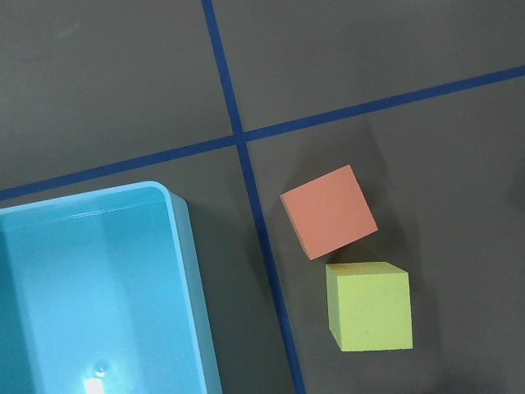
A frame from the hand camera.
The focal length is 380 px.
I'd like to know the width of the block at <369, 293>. 2.8 inches
